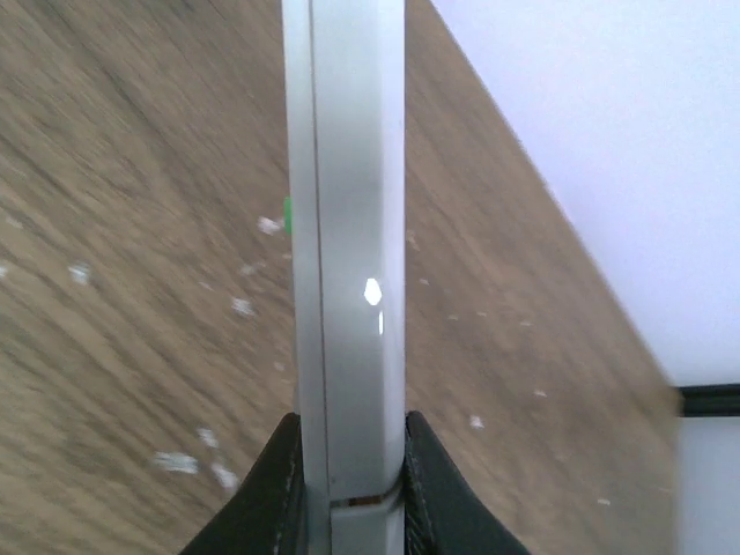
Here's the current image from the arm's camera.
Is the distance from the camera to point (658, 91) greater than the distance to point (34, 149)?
yep
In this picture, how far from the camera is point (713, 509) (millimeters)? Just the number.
492
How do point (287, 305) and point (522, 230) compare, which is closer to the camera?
point (287, 305)
